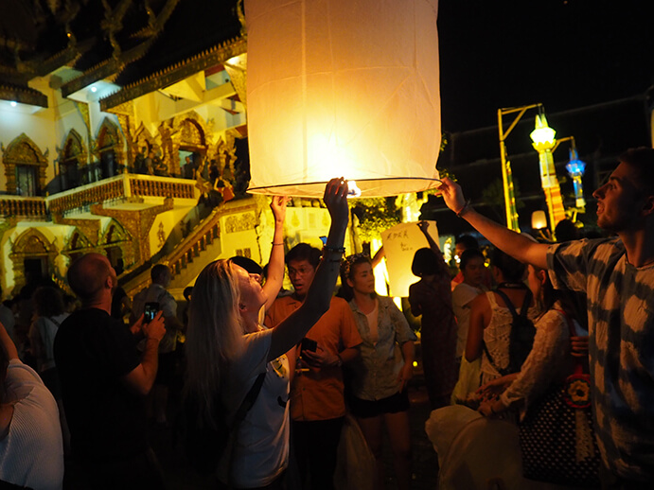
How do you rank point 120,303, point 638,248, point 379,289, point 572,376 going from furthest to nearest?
point 379,289, point 120,303, point 572,376, point 638,248

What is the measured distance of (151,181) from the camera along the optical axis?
15117 mm

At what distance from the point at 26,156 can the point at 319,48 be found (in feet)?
61.0

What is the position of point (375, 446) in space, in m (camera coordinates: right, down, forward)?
(0.36, 1.49, 3.91)

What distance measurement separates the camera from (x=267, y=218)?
11220 mm

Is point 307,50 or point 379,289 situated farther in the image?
point 379,289

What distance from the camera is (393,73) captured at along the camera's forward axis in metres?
2.08

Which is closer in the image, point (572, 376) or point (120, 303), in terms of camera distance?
point (572, 376)

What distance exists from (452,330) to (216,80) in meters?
14.2

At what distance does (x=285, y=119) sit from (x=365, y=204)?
10211 millimetres

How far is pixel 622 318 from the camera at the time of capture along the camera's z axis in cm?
186

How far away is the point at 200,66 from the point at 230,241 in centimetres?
437

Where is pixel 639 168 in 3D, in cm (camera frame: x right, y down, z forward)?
(110, -27, 188)

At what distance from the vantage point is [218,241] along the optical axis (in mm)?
12741

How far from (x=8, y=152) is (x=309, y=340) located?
1738 cm

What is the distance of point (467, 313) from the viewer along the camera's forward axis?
16.5 ft

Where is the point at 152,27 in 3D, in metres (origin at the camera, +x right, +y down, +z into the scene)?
(-4.92, -6.13, 14.78)

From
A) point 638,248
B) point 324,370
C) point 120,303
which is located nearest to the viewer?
point 638,248

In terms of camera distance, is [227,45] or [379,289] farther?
[227,45]

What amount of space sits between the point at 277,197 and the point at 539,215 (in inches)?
706

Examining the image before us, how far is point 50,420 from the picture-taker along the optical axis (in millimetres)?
2185

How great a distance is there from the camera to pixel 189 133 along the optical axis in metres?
16.6

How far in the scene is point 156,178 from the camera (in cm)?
1521
